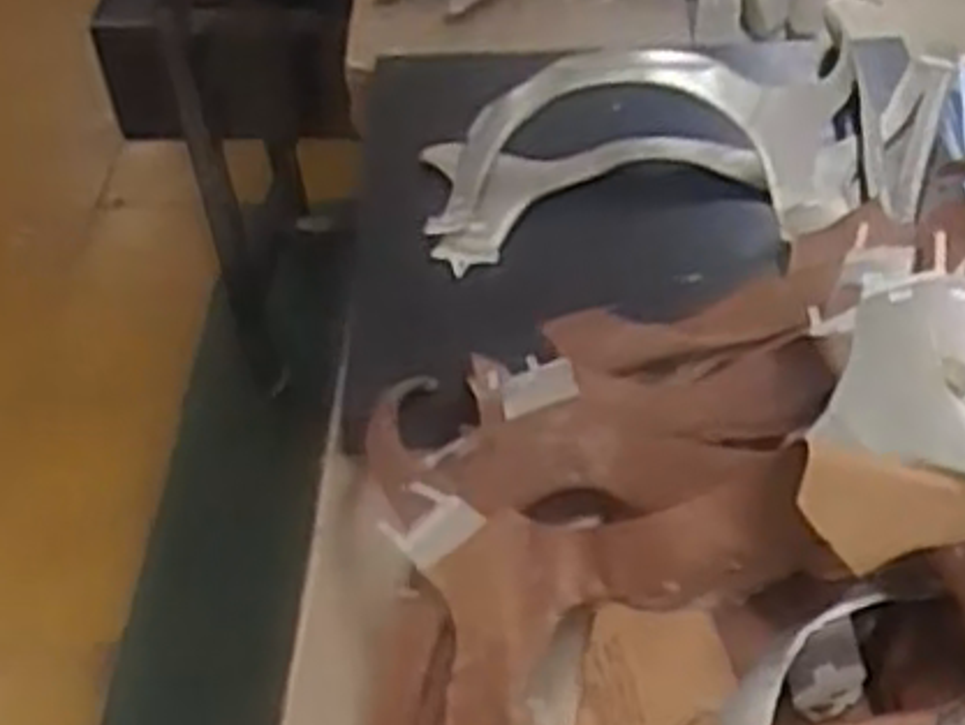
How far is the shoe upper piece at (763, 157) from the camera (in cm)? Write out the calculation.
Opposite edges: (422, 157), (846, 105)
Physical size ≈ 21.2 cm
Apparent size = √((846 - 422)² + (157 - 105)²) = 427 px
Focal length ≈ 1410 px
Distance = focal length × physical size / apparent size = 1410 × 21.2 / 427 = 70.0 cm
